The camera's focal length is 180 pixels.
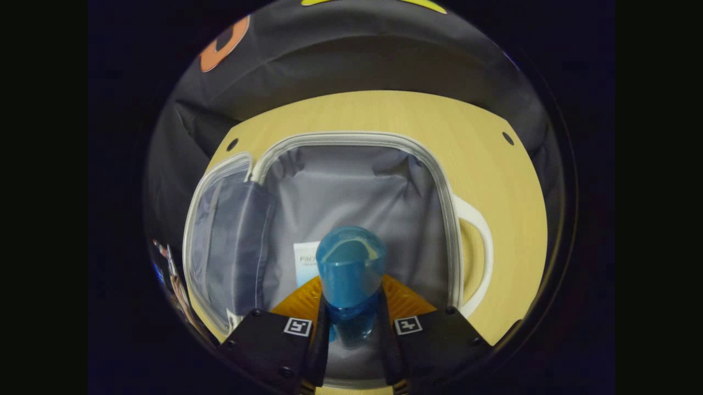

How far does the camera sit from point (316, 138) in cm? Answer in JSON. {"estimate_cm": 18.9}
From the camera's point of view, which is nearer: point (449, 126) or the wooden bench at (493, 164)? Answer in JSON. {"estimate": "wooden bench at (493, 164)"}
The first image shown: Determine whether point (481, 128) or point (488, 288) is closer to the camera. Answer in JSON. {"estimate": "point (488, 288)"}
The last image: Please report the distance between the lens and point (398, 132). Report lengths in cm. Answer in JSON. {"estimate_cm": 29.7}
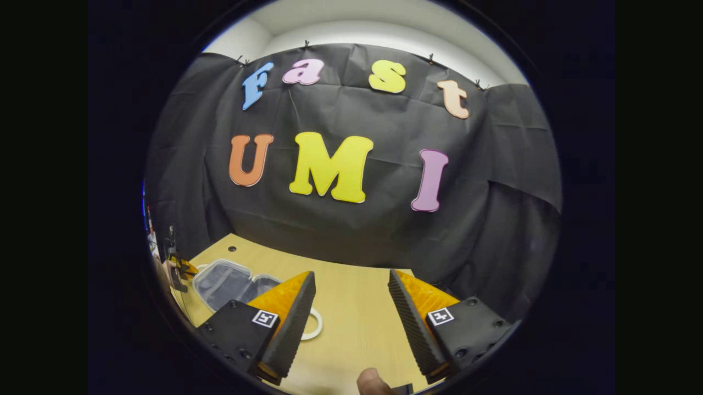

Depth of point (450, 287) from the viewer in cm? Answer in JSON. {"estimate_cm": 90.9}
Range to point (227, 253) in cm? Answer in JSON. {"estimate_cm": 73.5}
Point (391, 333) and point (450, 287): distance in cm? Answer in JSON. {"estimate_cm": 69.4}
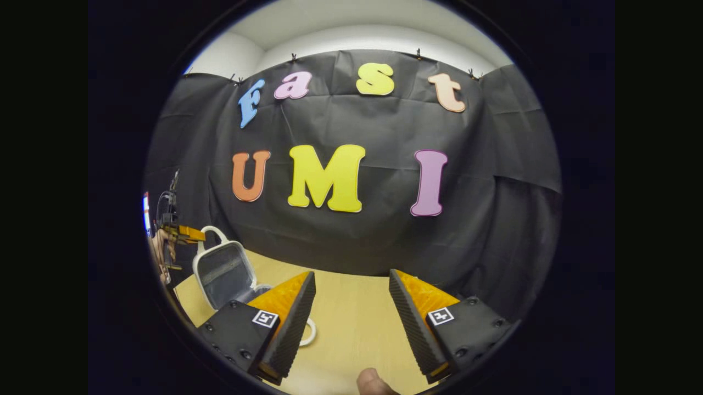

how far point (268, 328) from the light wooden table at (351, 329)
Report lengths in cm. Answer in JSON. {"estimate_cm": 55.3}
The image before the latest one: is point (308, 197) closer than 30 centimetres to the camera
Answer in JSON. {"estimate": false}
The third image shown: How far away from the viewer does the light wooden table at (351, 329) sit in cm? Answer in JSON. {"estimate_cm": 47.6}
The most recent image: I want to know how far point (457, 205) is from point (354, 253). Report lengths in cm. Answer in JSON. {"estimate_cm": 52.4}
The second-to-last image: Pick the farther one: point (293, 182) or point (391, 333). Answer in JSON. {"estimate": "point (293, 182)"}
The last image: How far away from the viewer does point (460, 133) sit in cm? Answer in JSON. {"estimate_cm": 61.4}
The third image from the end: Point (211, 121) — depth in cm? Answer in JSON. {"estimate_cm": 37.5}
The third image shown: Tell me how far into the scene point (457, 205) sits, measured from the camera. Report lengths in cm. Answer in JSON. {"estimate_cm": 69.0}
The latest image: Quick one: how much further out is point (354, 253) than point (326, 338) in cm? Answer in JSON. {"estimate_cm": 37.7}
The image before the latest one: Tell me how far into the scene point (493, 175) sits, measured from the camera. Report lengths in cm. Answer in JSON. {"estimate_cm": 71.8}
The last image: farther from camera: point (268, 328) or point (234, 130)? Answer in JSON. {"estimate": "point (234, 130)"}
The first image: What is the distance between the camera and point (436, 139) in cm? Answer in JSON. {"estimate_cm": 27.6}
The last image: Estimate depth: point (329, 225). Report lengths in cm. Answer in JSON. {"estimate_cm": 79.1}
